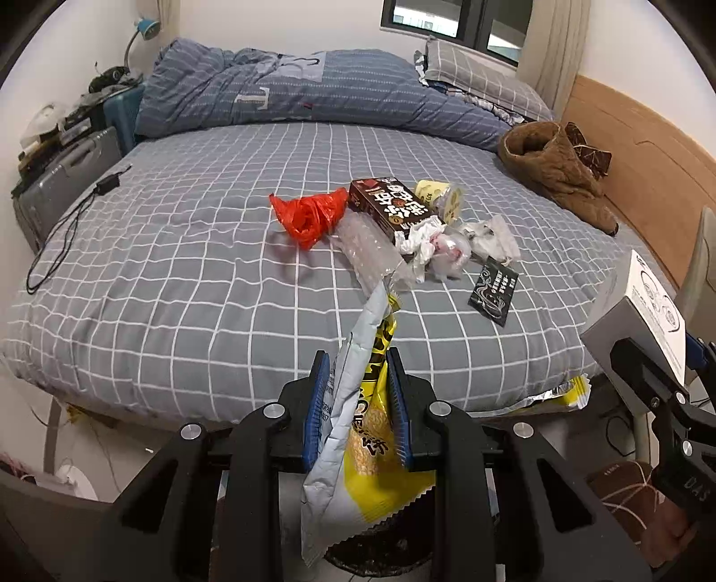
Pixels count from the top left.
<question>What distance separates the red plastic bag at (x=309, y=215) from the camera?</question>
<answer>Its depth is about 31.7 centimetres.</answer>
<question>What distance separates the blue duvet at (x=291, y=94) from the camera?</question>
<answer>Its depth is about 74.1 centimetres.</answer>
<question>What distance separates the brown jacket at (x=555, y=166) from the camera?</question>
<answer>Its depth is about 60.0 centimetres.</answer>
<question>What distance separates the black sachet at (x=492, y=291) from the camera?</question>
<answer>Its depth is about 35.8 centimetres.</answer>
